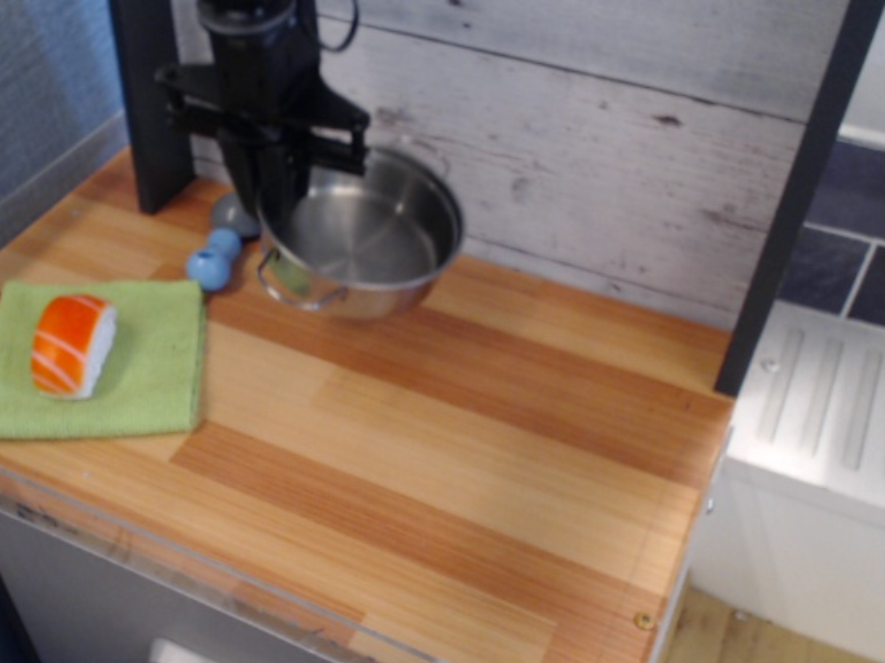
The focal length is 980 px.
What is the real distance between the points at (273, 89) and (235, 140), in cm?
3.9
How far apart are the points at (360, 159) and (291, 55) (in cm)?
5.2
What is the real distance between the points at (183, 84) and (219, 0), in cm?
6.2
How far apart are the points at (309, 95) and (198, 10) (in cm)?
6.1
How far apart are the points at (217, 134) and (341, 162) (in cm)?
5.8
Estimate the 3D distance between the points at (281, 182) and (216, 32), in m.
0.080
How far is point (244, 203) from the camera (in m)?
0.472
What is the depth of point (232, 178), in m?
0.460
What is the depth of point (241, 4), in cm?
38.1
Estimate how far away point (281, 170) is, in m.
0.441
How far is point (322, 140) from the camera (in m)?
0.438
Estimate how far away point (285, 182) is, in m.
0.446
